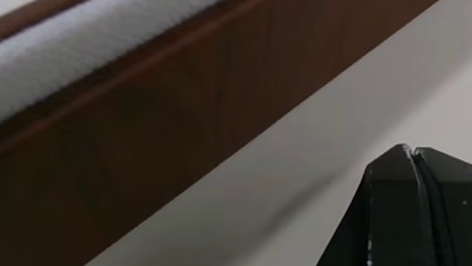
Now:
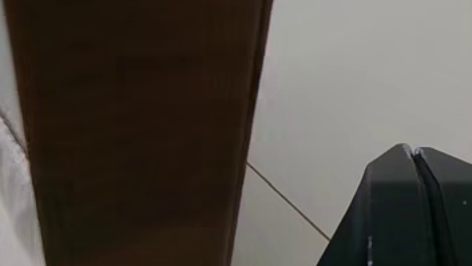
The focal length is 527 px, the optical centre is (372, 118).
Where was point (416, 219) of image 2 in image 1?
on the gripper
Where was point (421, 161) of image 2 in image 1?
on the gripper
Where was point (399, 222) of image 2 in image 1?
on the gripper
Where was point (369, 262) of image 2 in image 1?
on the gripper
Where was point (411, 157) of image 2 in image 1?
on the gripper
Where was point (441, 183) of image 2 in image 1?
on the gripper
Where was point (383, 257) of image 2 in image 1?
on the gripper
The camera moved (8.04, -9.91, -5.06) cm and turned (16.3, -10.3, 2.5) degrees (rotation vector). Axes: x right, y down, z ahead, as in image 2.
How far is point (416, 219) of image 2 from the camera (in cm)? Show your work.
Same point in image 1: it moves with the camera, so can't triangulate
Depth ≈ 6.9 cm
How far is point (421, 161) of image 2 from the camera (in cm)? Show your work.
Same point in image 1: it moves with the camera, so can't triangulate
Depth ≈ 8.4 cm
